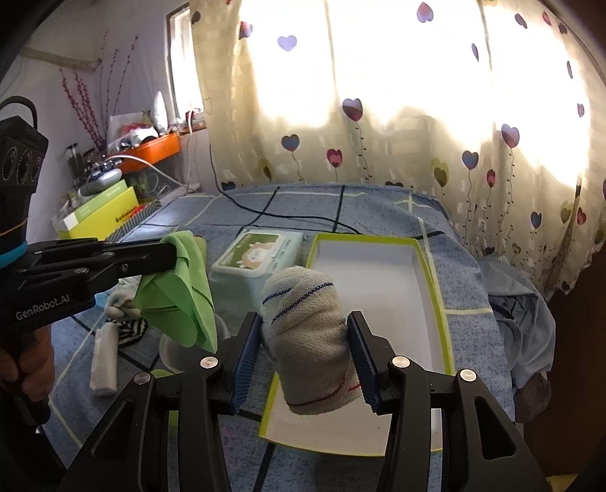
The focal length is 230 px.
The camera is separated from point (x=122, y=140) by 56.0 cm.
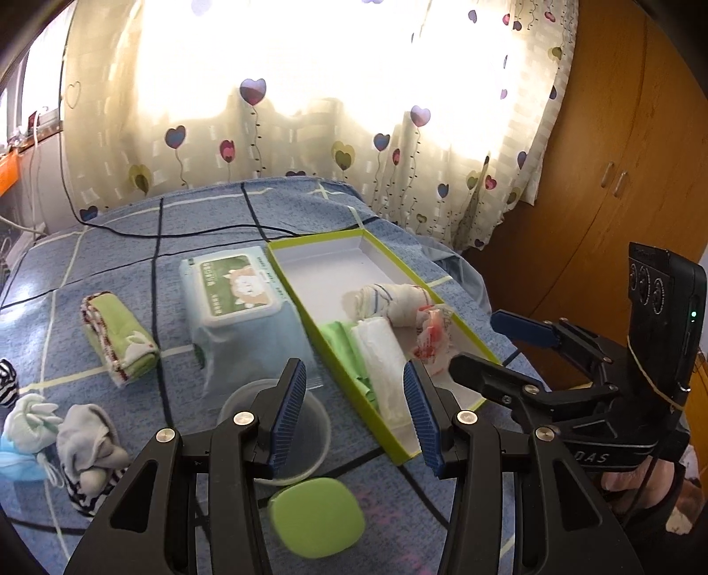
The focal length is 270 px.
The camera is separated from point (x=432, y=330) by 25.4 cm.
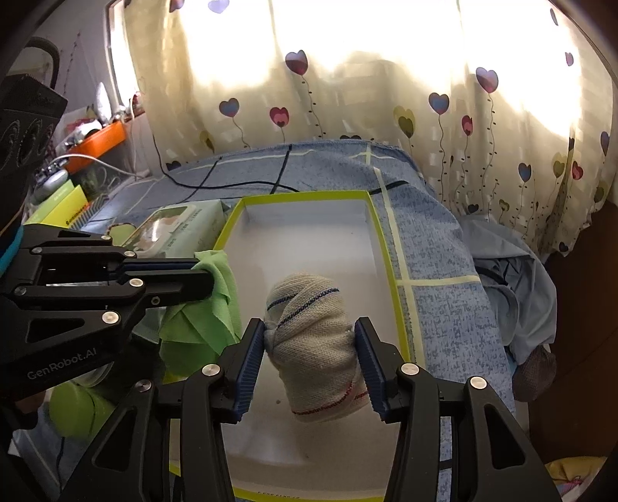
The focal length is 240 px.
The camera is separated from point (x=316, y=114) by 47.6 cm.
